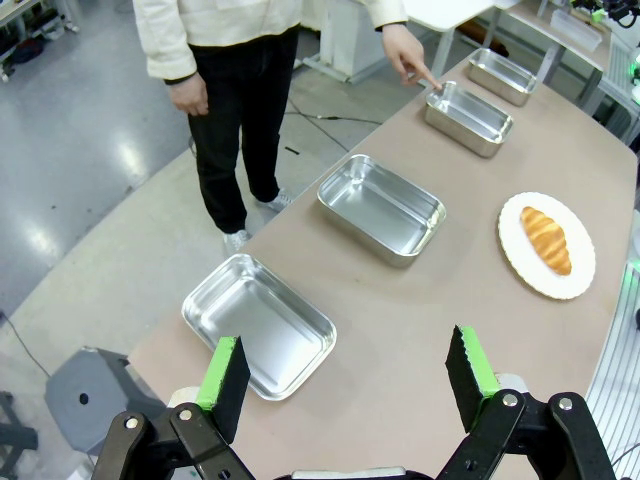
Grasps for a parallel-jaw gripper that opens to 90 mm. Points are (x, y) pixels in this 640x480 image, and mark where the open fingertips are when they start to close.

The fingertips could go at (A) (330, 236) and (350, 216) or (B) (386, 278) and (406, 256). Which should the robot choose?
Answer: A

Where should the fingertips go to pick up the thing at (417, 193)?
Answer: [[404, 241], [432, 262]]

